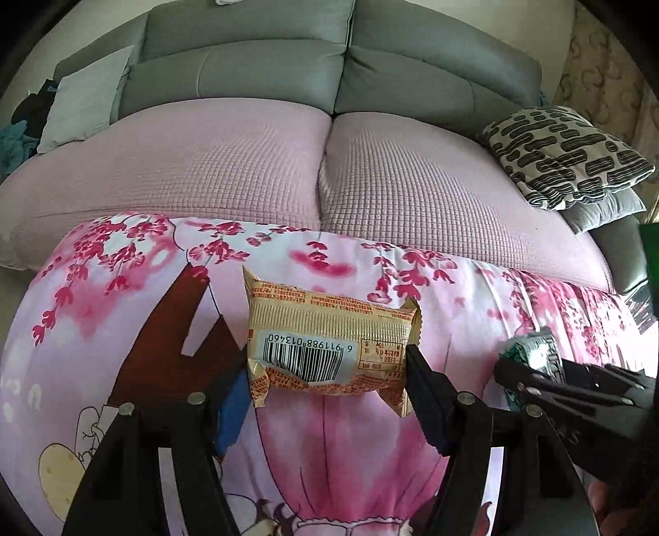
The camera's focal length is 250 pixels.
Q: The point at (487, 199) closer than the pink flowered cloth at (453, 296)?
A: no
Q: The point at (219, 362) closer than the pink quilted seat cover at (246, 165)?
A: yes
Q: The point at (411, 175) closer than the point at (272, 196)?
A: no
